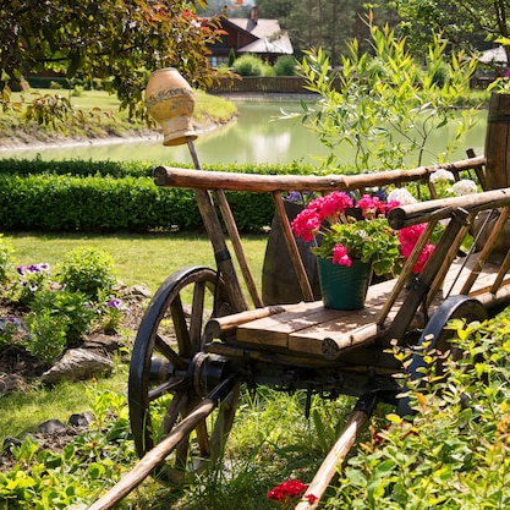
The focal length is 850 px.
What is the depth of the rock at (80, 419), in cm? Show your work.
Edges: (67, 420), (92, 419)
Real span: about 12.1 cm
Span in pixels = sqrt((92 - 67)^2 + (420 - 419)^2) = 25 px
Distance = focal length * real span / span in pixels = 850 * 12.1 / 25 = 411.4 cm
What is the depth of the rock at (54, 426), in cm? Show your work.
Edges: (38, 430), (66, 425)
Real span: about 13.6 cm
Span in pixels = sqrt((66 - 38)^2 + (430 - 425)^2) = 28 px
Distance = focal length * real span / span in pixels = 850 * 13.6 / 28 = 412.9 cm
